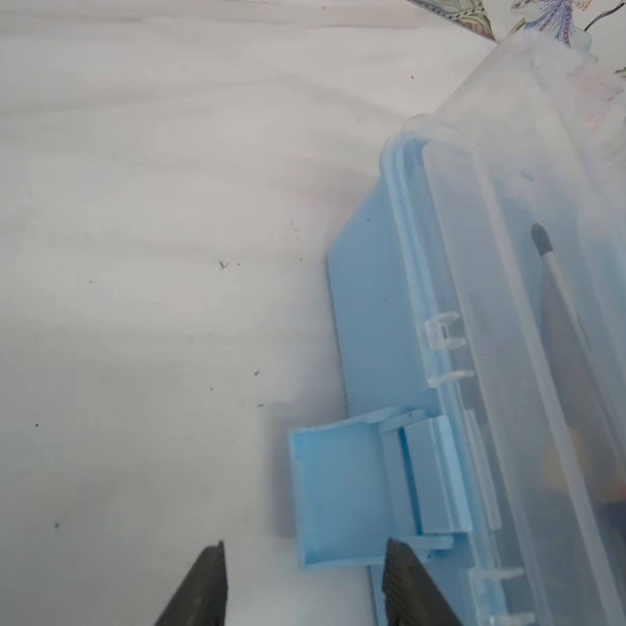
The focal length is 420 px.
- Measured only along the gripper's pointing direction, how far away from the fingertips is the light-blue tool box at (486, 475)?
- 31 mm.
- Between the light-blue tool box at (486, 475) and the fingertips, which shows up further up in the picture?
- The light-blue tool box at (486, 475).
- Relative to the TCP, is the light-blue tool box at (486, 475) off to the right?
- yes
